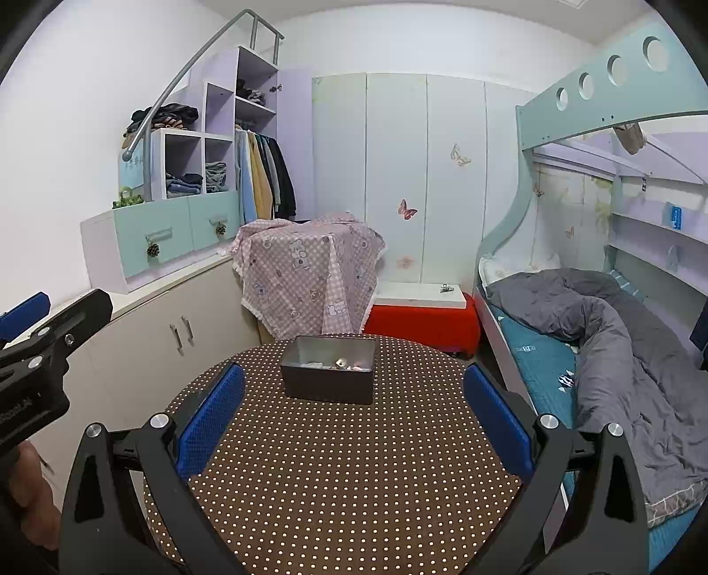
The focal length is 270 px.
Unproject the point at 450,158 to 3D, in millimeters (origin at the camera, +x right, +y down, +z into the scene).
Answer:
(615, -820, 1510)

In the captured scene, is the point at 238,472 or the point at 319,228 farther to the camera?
the point at 319,228

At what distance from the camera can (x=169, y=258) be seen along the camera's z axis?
88.1 centimetres

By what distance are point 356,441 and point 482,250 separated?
162.0cm

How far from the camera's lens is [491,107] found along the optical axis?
1.313 meters

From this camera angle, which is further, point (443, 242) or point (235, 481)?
point (443, 242)

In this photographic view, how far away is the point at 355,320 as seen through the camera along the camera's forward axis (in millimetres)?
1511

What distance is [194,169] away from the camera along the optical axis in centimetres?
100.1

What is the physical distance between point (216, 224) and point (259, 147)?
532 millimetres

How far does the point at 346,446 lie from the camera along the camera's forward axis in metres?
0.319

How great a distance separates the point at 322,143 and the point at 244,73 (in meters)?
0.764

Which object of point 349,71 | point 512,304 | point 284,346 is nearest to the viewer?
point 284,346

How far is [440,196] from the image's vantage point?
1.609 metres

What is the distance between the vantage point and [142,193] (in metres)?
0.789

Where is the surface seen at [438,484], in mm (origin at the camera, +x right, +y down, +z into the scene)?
(102, 233, 251)

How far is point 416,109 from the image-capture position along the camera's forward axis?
143.7 centimetres

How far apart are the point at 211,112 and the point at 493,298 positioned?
1873 mm

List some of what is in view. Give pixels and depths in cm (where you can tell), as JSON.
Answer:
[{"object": "dark metal box", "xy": [328, 373], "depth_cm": 38.2}, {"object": "brown white-dotted cloth", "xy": [336, 465], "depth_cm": 29.1}, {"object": "cloth-covered stand", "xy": [310, 274], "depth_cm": 115.7}, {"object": "grey quilt", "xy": [620, 336]}]
